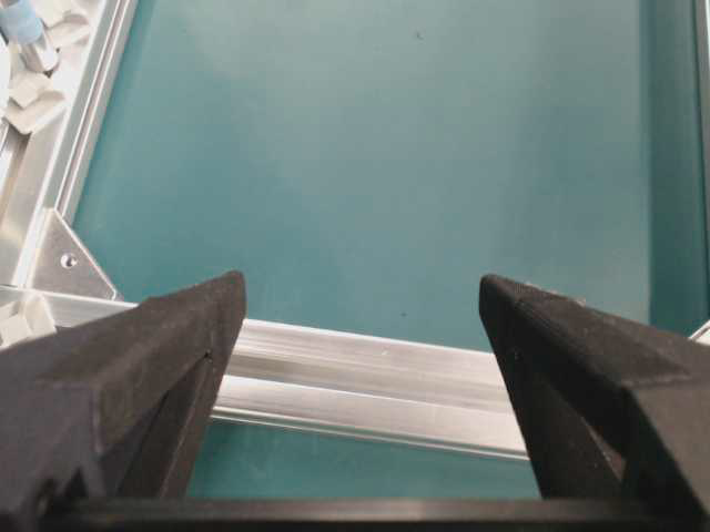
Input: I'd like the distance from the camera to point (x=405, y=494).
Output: The camera is 23.8cm from point (x=405, y=494).
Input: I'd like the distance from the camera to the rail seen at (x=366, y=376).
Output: The camera is 22.4cm from the rail seen at (x=366, y=376).
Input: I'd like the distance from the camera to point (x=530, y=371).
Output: The camera is 14.0cm from point (x=530, y=371).
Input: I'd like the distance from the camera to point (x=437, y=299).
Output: The camera is 26.1cm from point (x=437, y=299).
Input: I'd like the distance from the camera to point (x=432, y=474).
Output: The camera is 24.0cm from point (x=432, y=474).
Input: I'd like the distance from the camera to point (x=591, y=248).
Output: The camera is 27.2cm from point (x=591, y=248).
